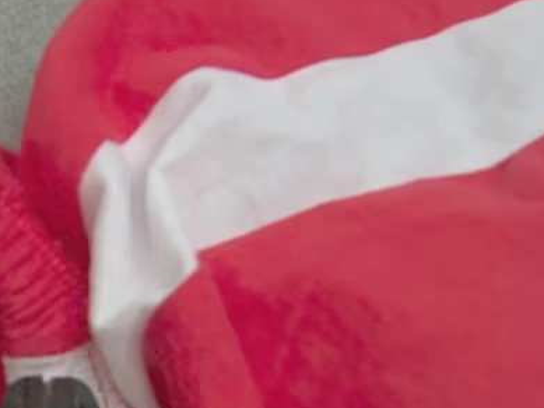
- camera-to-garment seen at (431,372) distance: 0.110 meters
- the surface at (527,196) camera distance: 0.151 meters
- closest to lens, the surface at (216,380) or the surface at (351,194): the surface at (216,380)
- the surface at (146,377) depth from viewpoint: 0.104 meters
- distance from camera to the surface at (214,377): 0.101 meters
